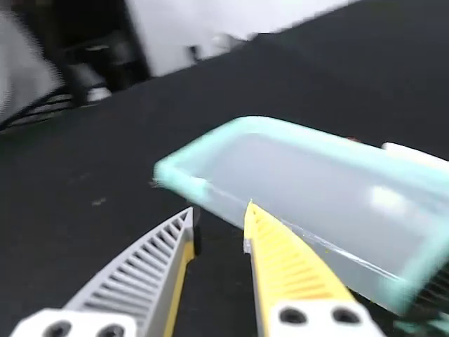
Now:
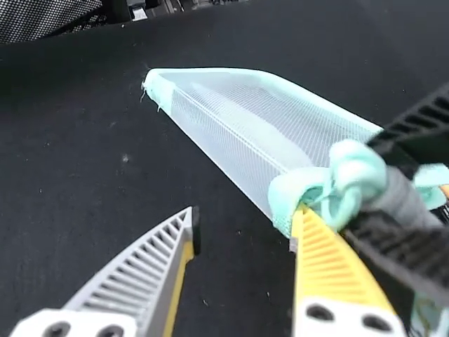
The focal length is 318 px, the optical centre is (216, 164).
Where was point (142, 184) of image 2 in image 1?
[119, 224]
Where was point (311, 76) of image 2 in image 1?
[256, 110]
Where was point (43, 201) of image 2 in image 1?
[28, 259]
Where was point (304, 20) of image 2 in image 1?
[244, 74]
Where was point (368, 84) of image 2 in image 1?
[306, 105]
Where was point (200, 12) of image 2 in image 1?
[157, 87]
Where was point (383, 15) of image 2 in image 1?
[307, 57]
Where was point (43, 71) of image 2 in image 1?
[26, 156]
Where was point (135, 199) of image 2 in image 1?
[114, 237]
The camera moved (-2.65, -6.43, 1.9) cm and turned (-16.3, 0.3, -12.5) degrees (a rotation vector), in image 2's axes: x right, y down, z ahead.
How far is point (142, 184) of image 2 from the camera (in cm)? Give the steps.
Same point in image 1: (119, 224)
Lens distortion: small
With the camera's turn undone = (119, 224) rotated by (16.3, -0.3, 12.5) degrees = (117, 111)
Disparity in y = 111 - 184 = -73 px
Pixels from centre = 111 - 164 = -53 px
Depth = (focal length * move down - pixels from centre * move ahead) / disparity = (318 * (-6.43) - (-53) * 1.9) / (-73) = (-2044.74 - (-100.7)) / (-73) = -1944.04 / (-73) = 26.6 cm
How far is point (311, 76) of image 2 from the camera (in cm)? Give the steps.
Same point in image 1: (256, 110)
Lens distortion: small
With the camera's turn undone = (256, 110) rotated by (16.3, -0.3, 12.5) degrees = (280, 21)
Disparity in y = 21 - 76 = -55 px
Pixels from centre = 21 - 164 = -143 px
Depth = (focal length * move down - pixels from centre * move ahead) / disparity = (318 * (-6.43) - (-143) * 1.9) / (-55) = (-2044.74 - (-271.7)) / (-55) = -1773.04 / (-55) = 32.2 cm
